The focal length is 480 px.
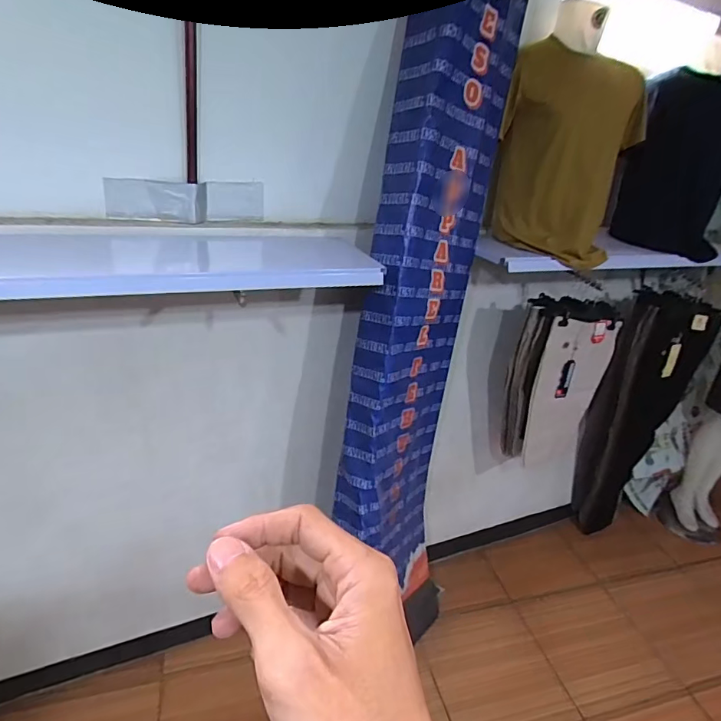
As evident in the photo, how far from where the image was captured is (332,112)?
126.5 centimetres

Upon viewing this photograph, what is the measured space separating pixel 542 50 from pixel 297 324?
994 mm

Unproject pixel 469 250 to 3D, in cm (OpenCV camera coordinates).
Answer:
(30.9, -31.3, 137.9)

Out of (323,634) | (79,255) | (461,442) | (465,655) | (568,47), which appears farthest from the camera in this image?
(461,442)

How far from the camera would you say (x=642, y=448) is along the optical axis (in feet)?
6.715

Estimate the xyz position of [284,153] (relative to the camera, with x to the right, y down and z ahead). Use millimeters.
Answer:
(-200, -548, 1280)

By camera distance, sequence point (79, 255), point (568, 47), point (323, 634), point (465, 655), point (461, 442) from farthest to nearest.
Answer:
point (461, 442)
point (465, 655)
point (568, 47)
point (79, 255)
point (323, 634)

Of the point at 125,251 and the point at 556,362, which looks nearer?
the point at 125,251

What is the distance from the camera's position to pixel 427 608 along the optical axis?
63.56 inches

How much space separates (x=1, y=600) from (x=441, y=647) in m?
1.279

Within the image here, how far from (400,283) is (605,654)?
4.622ft

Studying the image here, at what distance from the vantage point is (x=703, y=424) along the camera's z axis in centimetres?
214.6

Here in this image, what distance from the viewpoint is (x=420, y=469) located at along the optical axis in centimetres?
158.9

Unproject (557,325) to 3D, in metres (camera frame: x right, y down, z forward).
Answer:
(0.581, -0.103, 1.432)

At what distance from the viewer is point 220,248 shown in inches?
52.44

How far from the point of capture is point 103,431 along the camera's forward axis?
4.336 ft

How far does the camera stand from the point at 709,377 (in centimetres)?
204.8

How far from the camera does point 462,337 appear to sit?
172.7 centimetres

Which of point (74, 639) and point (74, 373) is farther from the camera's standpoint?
point (74, 639)

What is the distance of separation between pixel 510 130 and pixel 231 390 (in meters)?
1.094

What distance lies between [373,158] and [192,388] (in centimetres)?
83.6

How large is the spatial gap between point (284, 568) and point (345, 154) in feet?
4.208

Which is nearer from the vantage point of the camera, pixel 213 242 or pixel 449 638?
pixel 213 242
